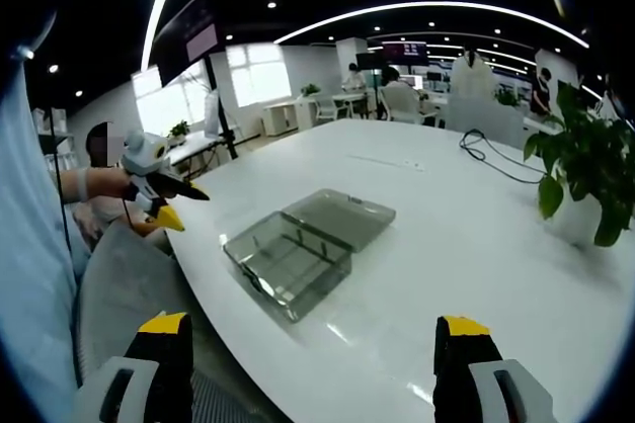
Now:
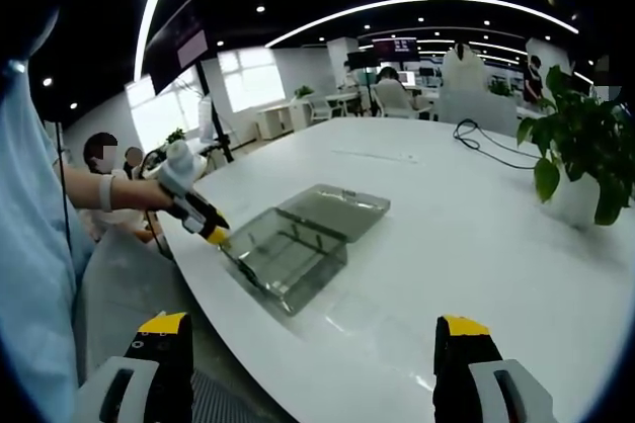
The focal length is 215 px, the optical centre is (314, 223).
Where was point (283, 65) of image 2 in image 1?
[290, 62]
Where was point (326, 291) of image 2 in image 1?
[330, 300]
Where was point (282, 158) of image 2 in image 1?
[287, 158]
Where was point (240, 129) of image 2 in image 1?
[245, 124]
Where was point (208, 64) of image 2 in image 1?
[216, 58]
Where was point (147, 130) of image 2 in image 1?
[151, 121]
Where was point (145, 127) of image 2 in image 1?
[150, 118]
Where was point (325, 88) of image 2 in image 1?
[332, 87]
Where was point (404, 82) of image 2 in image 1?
[412, 86]
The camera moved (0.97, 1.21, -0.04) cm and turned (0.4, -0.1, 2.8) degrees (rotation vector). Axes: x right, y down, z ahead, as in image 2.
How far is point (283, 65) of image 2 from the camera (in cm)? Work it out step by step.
Match in image 1: (290, 62)
Lens distortion: too large to triangulate
Depth ≈ 445.3 cm
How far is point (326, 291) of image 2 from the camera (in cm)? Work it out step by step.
Match in image 1: (330, 300)
Lens distortion: small
With the camera's turn undone = (330, 300) rotated by (-0.4, 0.1, -2.8) degrees = (334, 301)
Disparity in y = 301 - 291 = 10 px
Pixels from centre = 301 - 223 = 78 px
Depth = (focal length × move down - pixels from centre × move ahead) / disparity = (215 × 1.21 - 78 × (-0.04)) / 10 = (260.15 - (-3.12)) / 10 = 263.27 / 10 = 26.3 cm
